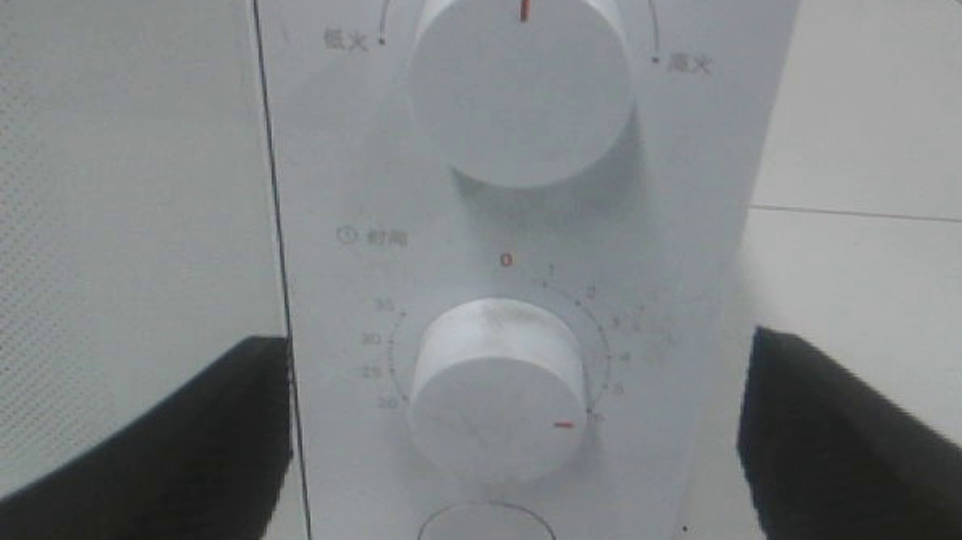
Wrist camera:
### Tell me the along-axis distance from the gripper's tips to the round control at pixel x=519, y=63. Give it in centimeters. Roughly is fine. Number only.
3

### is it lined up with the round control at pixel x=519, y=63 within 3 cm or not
no

